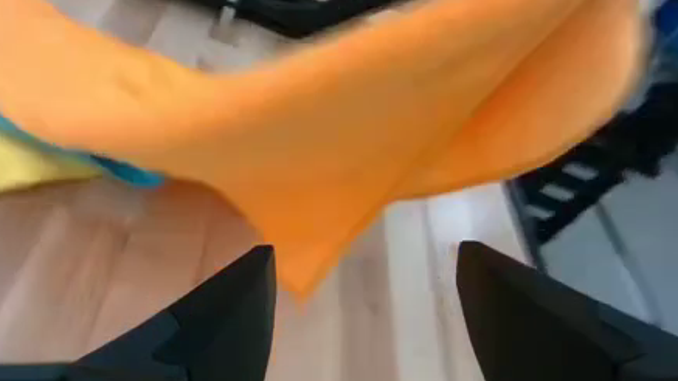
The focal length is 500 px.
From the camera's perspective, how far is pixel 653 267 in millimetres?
2201

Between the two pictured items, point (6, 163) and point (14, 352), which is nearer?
point (14, 352)

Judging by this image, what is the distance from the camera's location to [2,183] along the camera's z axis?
27.1 centimetres

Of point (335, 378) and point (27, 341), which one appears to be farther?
point (335, 378)

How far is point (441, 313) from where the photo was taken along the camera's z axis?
36.5 cm

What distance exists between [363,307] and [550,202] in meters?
0.471

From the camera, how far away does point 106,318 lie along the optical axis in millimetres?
257

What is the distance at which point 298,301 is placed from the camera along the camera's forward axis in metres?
0.319

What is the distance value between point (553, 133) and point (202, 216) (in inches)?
9.14

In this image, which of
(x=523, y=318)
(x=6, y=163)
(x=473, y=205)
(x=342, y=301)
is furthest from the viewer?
(x=473, y=205)

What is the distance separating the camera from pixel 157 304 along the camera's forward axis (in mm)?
274

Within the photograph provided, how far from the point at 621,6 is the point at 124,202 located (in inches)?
10.88

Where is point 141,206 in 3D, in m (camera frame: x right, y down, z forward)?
(-0.125, 0.010, 0.312)

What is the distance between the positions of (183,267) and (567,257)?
1948 millimetres

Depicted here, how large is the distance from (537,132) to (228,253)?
21.2 centimetres

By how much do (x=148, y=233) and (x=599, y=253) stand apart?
216.2 cm

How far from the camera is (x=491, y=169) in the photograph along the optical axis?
17.5cm

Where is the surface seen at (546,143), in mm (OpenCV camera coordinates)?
(67, -15, 164)

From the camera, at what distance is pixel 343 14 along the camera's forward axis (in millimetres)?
531

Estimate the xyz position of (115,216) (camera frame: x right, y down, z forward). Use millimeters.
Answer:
(-136, 16, 299)

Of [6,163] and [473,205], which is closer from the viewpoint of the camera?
[6,163]

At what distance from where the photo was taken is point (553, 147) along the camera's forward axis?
0.163 metres

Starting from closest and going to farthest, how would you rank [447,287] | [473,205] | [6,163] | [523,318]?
1. [523,318]
2. [6,163]
3. [447,287]
4. [473,205]
